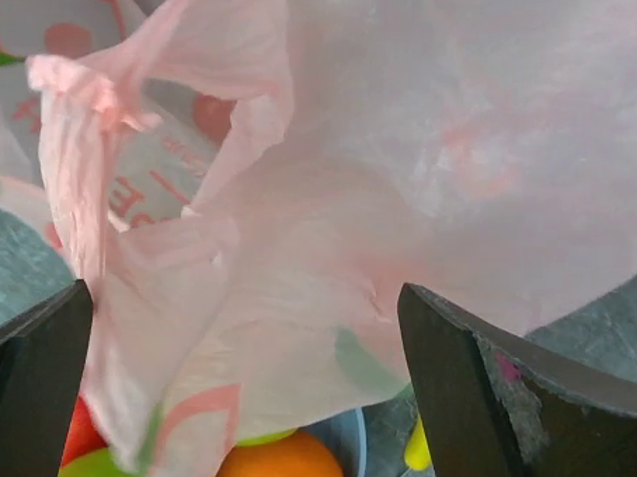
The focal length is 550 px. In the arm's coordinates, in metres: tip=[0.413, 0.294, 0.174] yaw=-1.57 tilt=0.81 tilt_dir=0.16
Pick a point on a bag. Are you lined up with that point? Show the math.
Bag: pixel (448, 72)
Spot straight below the gripper: (293, 244)
Gap right in the picture ≈ 0.077 m
Gap up in the picture ≈ 0.086 m
Picture right, in the arm's axes = (cos(yaw), sin(yaw)) = (cos(-1.57), sin(-1.57)) = (0.001, -1.000)
Picture up, in the arm's axes = (-sin(yaw), cos(yaw)) = (1.000, 0.001)
Move = gap right × picture right + gap up × picture up = 0.077 × (0.001, -1.000) + 0.086 × (1.000, 0.001) = (0.086, -0.077) m
New position = tip + move = (0.413, 0.294) + (0.086, -0.077) = (0.499, 0.217) m
Distance to move = √(0.086² + (-0.077)²) = 0.115 m
Lined up (within 0.02 m)? 0.115 ≥ 0.02, so no
